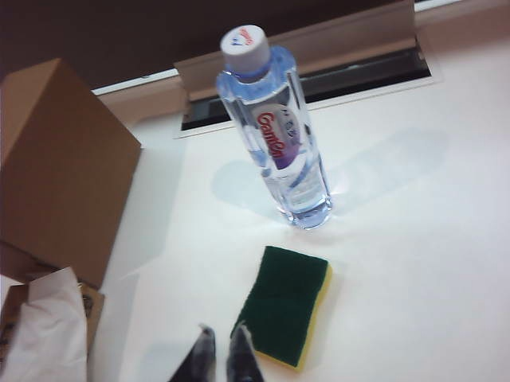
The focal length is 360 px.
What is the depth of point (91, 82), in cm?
66.6
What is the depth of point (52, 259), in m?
0.392
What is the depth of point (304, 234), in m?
0.416
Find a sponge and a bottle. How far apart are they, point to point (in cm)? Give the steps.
Sponge: pixel (286, 306), depth ~ 35.2 cm
Bottle: pixel (275, 135), depth ~ 28.7 cm
Offset across the image ~ 15.7 cm
Depth offset = 35.2 - 28.7 = 6.5 cm
Distance = sqrt(offset across the image**2 + depth offset**2) = sqrt(15.7**2 + 6.5**2) = 17.0 cm
